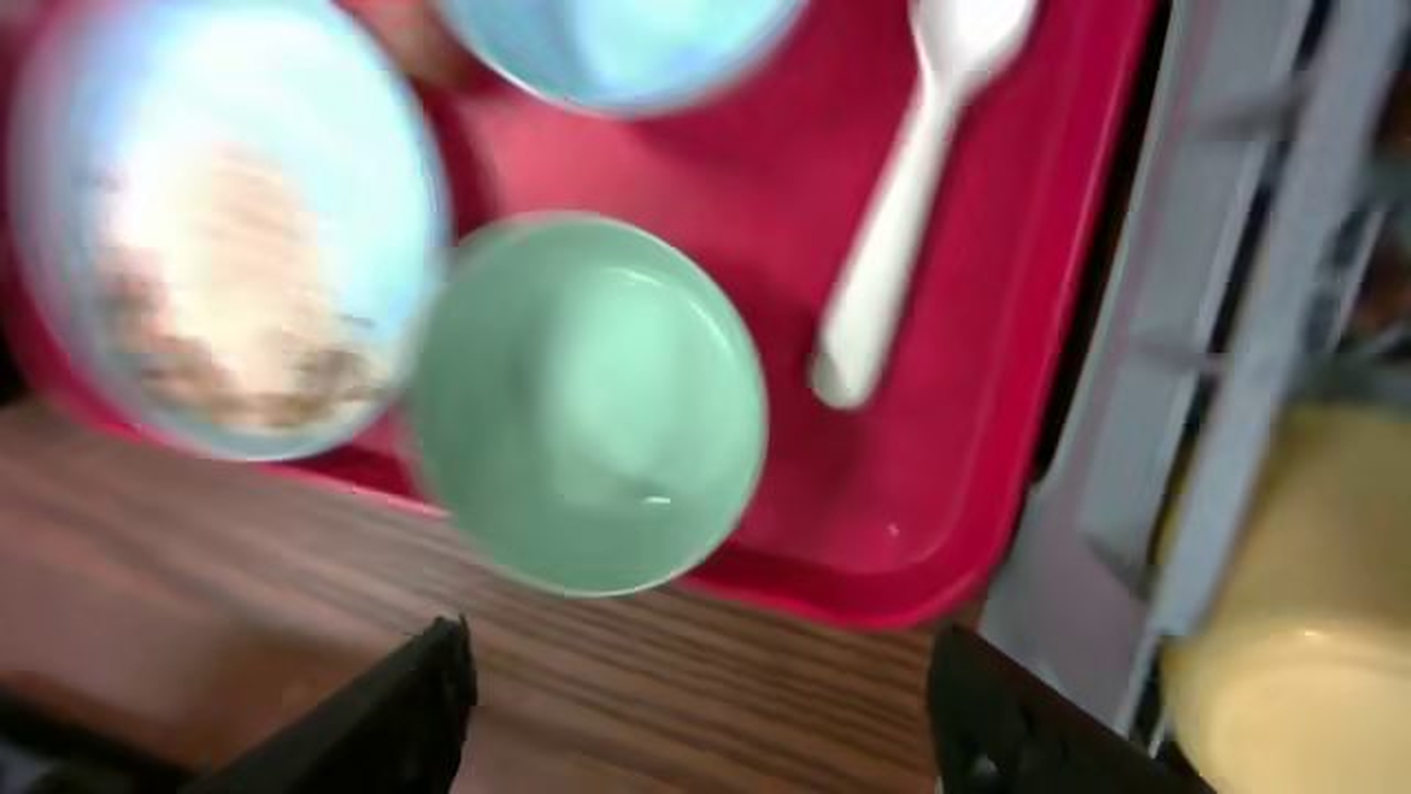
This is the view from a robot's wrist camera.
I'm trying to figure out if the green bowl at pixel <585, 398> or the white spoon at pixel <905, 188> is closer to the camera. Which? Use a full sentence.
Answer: Of the green bowl at pixel <585, 398> and the white spoon at pixel <905, 188>, nearest the camera position is the white spoon.
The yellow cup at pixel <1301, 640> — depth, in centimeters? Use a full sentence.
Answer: The camera sees the yellow cup at pixel <1301, 640> at a depth of 12.9 centimeters.
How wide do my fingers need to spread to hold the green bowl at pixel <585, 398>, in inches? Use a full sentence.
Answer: A grasp on the green bowl at pixel <585, 398> requires a jaw opening of about 4.7 inches.
